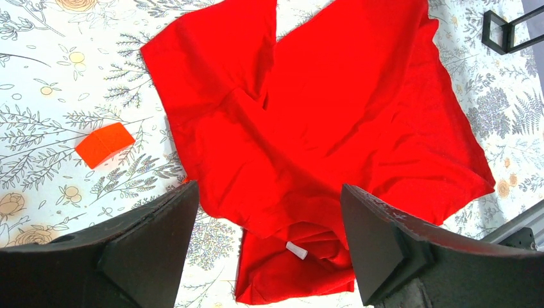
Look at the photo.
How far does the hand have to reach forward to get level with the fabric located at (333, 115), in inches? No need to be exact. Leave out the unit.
8
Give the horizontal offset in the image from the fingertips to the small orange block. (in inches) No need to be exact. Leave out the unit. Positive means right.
-6
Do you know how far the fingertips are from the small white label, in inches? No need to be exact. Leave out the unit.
8
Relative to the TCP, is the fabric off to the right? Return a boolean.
True
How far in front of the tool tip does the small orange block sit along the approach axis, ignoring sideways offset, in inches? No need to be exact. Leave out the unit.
4
